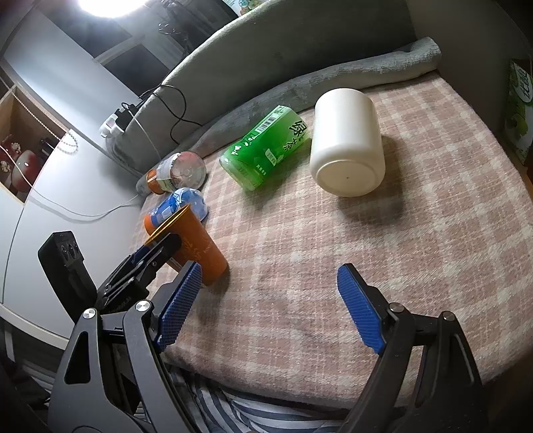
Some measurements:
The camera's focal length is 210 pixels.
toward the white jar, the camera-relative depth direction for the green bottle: closer
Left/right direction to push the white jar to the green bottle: left.
